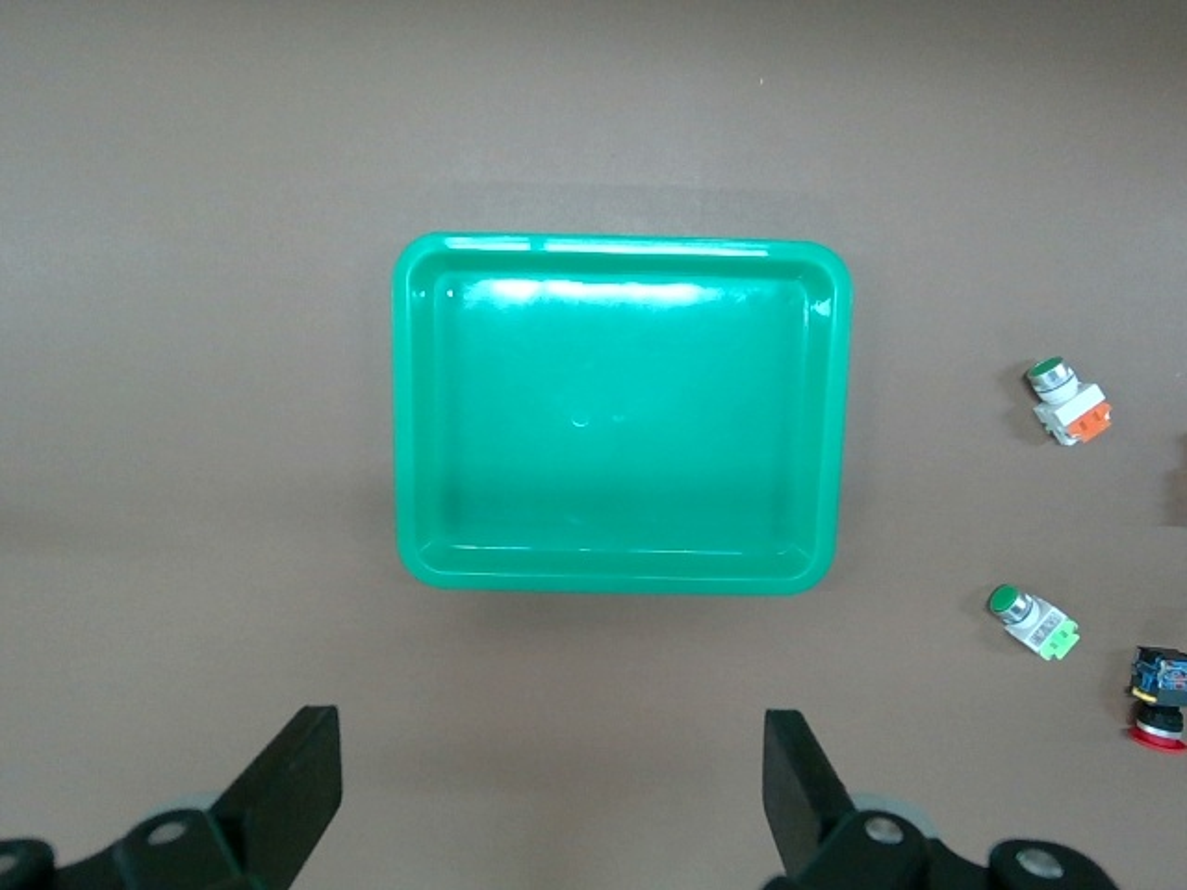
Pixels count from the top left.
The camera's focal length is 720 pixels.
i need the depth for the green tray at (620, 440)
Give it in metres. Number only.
0.556
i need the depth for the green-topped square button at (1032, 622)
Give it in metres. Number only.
0.556
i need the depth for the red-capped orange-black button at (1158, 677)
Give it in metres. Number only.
0.564
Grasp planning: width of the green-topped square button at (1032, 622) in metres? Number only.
0.038
